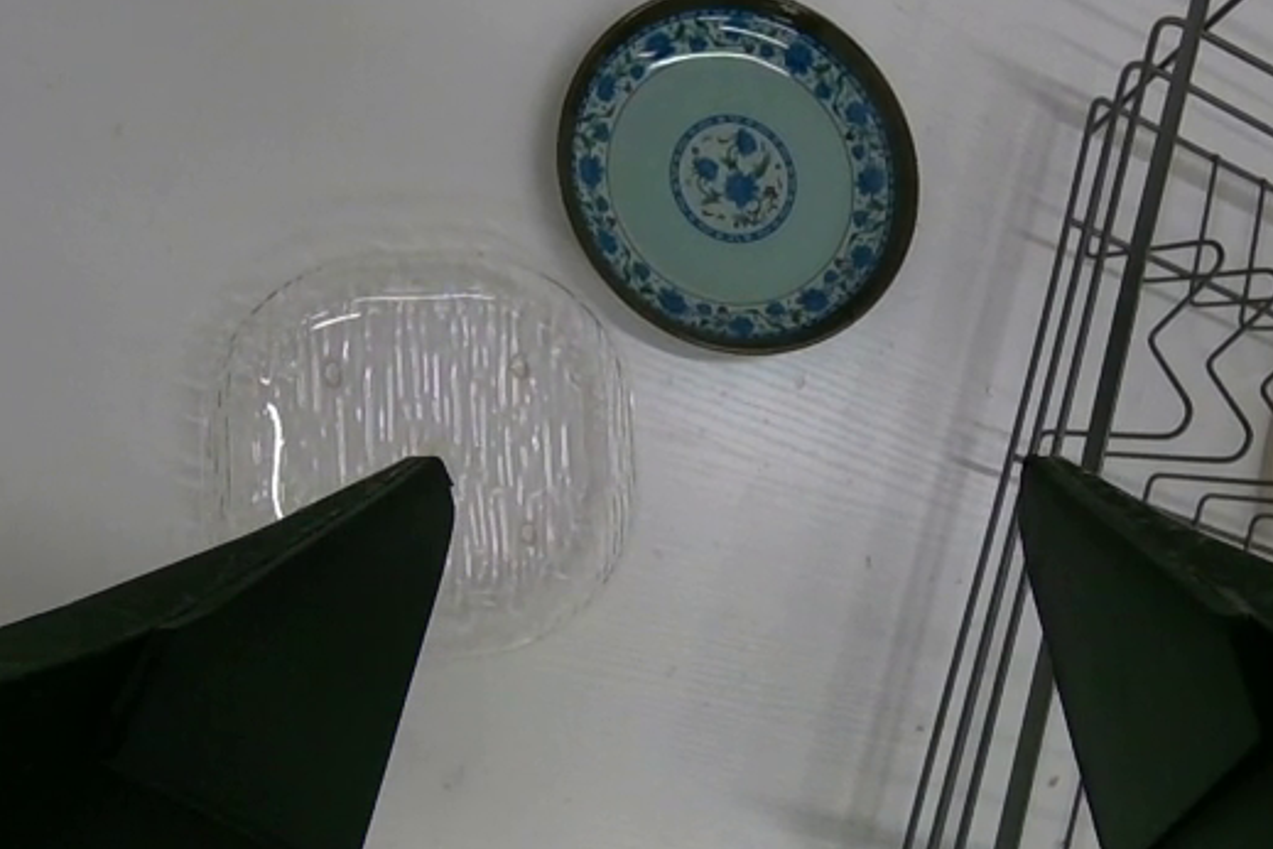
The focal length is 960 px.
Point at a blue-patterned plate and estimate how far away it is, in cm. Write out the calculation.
Location: (734, 143)
Edges: (560, 169), (916, 169)
Size in pixels = 916 - 560 = 356 px
Actual size ≈ 15.0 cm
Depth = focal length * actual size / size in pixels = 960 * 15.0 / 356 = 40.4 cm
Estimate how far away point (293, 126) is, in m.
0.344
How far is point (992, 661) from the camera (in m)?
0.413
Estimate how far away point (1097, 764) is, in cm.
11.2
